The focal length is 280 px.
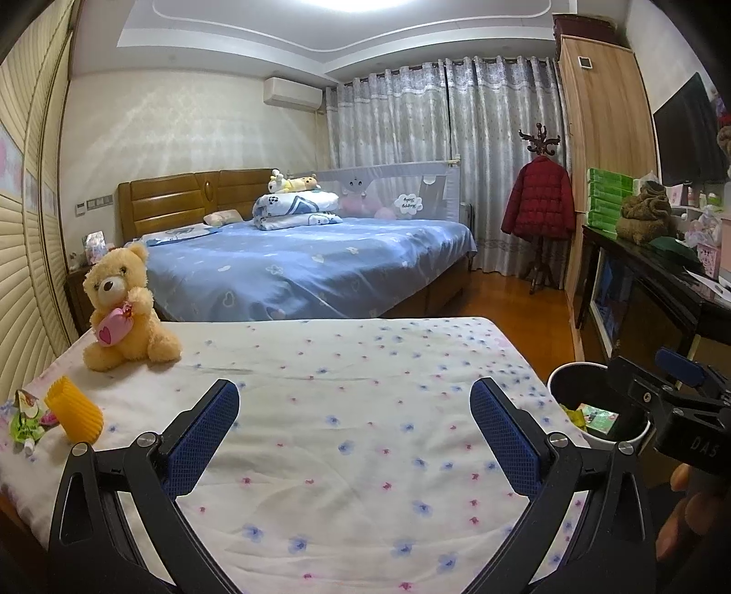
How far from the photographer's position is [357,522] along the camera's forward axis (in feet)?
0.565

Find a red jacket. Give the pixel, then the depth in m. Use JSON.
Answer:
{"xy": [539, 205], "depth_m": 1.777}

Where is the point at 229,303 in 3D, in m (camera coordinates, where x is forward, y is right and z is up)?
(0.606, -0.280, -0.006)

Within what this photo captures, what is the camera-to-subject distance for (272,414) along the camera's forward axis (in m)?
0.296

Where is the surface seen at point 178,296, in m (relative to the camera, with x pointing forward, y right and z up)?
(0.747, -0.530, 0.013)

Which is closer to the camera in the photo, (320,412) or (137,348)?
(320,412)

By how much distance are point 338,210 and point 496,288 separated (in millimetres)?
1585

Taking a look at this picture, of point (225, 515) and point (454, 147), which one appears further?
point (454, 147)

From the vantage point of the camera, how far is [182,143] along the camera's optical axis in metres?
1.986

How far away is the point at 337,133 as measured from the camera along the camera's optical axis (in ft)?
10.152

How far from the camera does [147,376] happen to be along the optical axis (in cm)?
34.4

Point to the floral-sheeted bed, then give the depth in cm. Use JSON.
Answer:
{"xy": [365, 438], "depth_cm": 26.3}

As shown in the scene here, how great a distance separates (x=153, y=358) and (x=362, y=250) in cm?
72.1

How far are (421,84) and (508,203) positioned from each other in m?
1.591

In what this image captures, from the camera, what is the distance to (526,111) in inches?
69.13

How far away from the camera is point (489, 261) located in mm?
2493

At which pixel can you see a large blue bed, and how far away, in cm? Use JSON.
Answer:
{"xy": [310, 270], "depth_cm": 75.4}

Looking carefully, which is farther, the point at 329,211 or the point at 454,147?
the point at 454,147

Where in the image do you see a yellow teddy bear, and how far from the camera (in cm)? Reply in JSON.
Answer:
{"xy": [123, 311], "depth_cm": 32.9}

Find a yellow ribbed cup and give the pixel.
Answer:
(76, 409)

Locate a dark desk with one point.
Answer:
(662,292)

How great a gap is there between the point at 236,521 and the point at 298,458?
91 millimetres

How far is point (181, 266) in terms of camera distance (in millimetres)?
852
